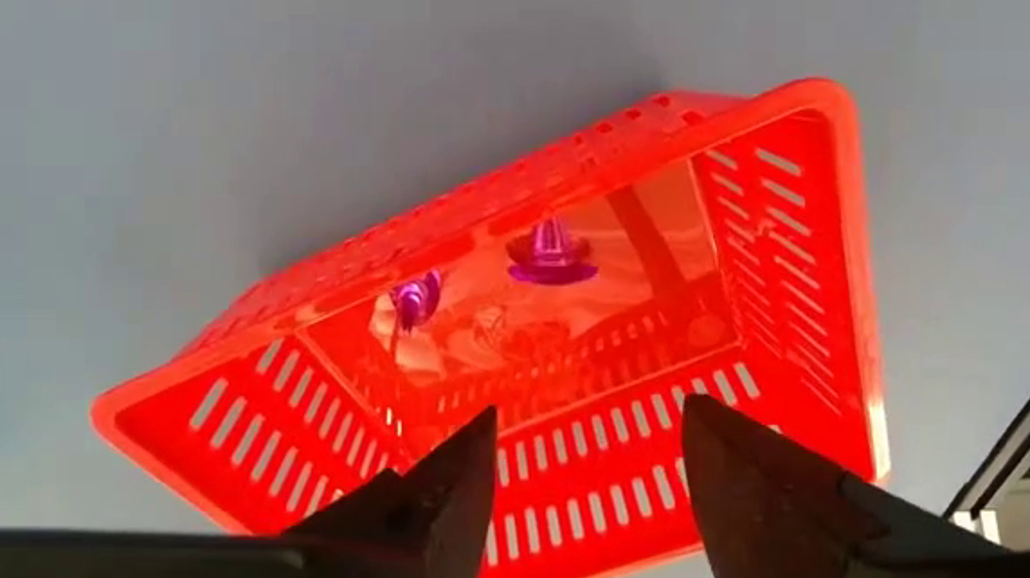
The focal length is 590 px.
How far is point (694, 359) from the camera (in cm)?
18.3
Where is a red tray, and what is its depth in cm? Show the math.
Location: (787, 279)
Opposite edges: (196, 507), (868, 249)
Apparent size = √((868 − 196)² + (507 − 249)²) = 720 px
Actual size ≈ 14.7 cm
Distance from the camera = focal length × actual size / apparent size = 590 × 14.7 / 720 = 12.0 cm
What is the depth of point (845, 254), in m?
0.10
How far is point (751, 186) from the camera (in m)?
0.13
